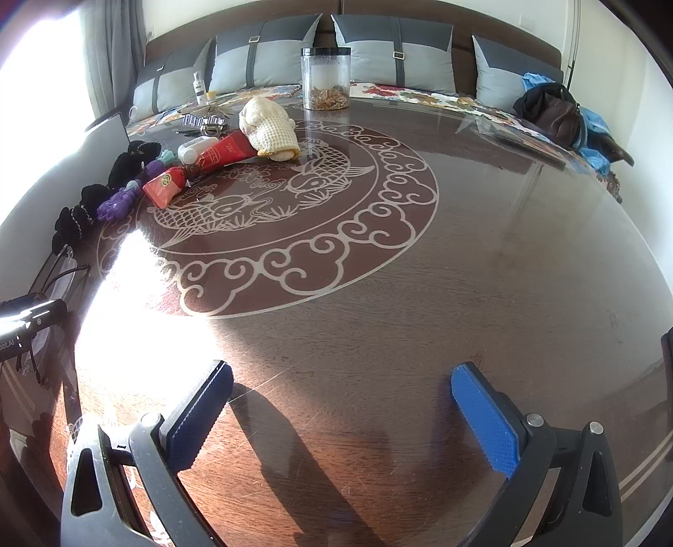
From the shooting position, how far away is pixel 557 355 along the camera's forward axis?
0.113m

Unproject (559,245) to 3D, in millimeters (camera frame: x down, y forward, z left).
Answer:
(-40, 171, -200)

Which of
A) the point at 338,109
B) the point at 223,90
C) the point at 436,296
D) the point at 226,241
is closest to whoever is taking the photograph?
the point at 436,296

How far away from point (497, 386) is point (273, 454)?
111 mm

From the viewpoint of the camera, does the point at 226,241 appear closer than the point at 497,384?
No

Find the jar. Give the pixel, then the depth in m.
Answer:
[325,78], 0.325 m

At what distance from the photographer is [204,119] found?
271 mm

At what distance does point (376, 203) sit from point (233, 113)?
12.40 inches

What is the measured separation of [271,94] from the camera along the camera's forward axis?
0.749 meters

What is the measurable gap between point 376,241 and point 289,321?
76mm

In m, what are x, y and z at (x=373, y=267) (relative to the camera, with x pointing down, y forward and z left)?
(-0.013, 0.151, -0.020)

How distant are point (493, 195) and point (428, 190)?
7.2 centimetres

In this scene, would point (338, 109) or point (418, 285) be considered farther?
point (338, 109)

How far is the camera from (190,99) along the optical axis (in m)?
0.917

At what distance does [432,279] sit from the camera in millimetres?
147

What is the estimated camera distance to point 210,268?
152 mm

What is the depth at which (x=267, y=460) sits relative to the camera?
0.089 meters

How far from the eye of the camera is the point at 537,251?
0.540 feet
